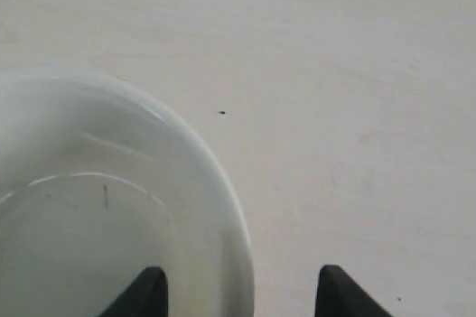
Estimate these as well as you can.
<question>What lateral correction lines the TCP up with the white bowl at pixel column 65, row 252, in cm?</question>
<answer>6.6 to the left</answer>
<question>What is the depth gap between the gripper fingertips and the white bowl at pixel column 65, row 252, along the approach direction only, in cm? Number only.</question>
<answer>4.7</answer>
